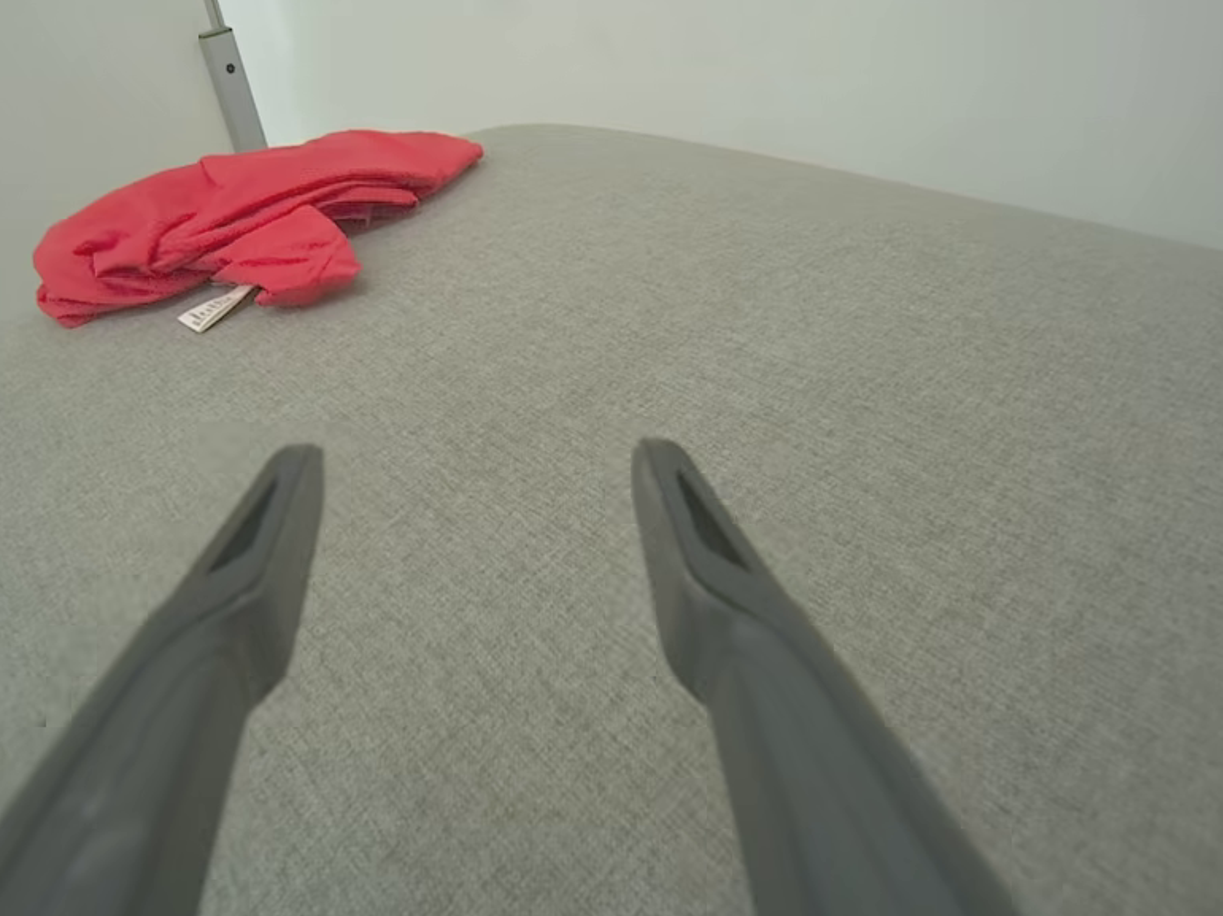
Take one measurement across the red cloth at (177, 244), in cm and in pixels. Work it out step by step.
Real size ≈ 18.9 cm
Edges: (38, 271), (418, 200)
Size in the image = √((418 - 38)² + (271 - 200)²) = 387 px
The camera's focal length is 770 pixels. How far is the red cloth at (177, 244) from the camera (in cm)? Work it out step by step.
Depth = focal length · real size / size in the image = 770 · 18.9 / 387 = 37.6 cm
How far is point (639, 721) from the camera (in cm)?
15.5
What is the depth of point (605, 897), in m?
0.132
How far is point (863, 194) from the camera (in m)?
0.353
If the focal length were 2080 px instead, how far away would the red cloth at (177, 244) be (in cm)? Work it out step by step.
Depth = focal length · real size / size in the image = 2080 · 18.9 / 387 = 101.6 cm
